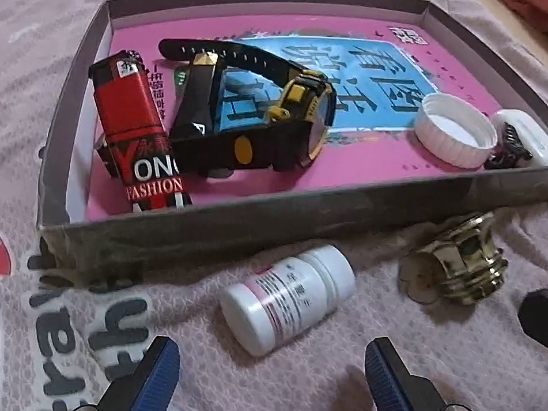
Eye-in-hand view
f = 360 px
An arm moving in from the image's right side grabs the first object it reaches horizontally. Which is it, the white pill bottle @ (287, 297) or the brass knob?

The brass knob.

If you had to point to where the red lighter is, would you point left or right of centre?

Left.

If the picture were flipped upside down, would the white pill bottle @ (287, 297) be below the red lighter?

No.

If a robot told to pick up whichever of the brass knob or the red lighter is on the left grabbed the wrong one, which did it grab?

The brass knob.

